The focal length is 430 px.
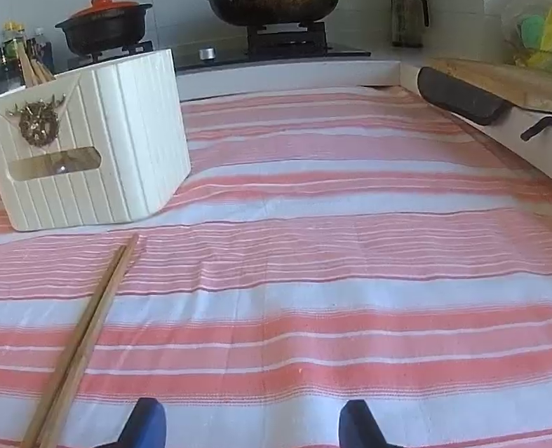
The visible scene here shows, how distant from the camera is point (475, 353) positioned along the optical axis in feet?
0.58

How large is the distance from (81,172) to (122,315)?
14.5 centimetres

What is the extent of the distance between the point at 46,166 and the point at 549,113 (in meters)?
0.46

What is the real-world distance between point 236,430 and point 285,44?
93.5 centimetres

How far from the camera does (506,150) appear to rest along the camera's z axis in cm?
43.6

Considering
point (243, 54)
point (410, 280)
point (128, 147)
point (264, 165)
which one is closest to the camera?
point (410, 280)

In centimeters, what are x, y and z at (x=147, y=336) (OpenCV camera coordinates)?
(-6.5, 5.6, 20.6)

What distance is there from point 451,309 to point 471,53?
87.2 cm

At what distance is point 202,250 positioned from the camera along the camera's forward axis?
279mm

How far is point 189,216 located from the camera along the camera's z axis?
32.3cm

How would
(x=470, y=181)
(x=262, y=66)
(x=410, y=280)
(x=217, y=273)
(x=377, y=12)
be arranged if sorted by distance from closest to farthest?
(x=410, y=280), (x=217, y=273), (x=470, y=181), (x=262, y=66), (x=377, y=12)

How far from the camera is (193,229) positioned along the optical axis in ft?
1.00

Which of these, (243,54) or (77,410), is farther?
(243,54)

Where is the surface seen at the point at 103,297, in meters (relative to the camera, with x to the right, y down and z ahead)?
(-0.099, 0.040, 0.232)

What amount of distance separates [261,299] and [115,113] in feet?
0.57

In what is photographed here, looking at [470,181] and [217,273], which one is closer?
[217,273]

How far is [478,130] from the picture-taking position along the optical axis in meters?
0.51

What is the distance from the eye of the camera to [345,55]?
2.768ft

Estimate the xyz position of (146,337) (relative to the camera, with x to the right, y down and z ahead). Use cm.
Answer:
(-6.6, 5.7, 20.6)

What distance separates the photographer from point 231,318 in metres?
0.22

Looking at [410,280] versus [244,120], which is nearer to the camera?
[410,280]

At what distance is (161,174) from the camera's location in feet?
1.12

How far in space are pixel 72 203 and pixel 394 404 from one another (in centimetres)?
28.7
